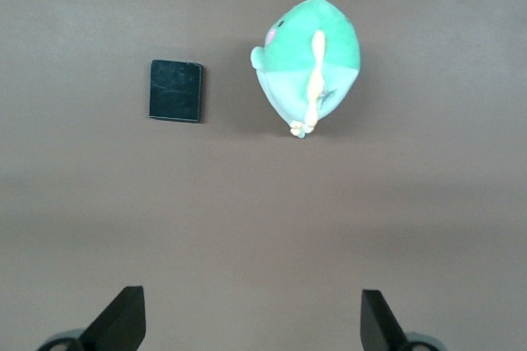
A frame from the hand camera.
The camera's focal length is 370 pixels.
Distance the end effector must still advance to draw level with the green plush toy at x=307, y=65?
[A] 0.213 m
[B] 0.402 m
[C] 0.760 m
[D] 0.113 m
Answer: A
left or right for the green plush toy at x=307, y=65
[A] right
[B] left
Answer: A
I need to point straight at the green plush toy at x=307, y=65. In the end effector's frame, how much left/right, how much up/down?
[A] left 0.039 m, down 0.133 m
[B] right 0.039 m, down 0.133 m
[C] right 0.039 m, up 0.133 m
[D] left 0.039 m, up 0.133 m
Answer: C
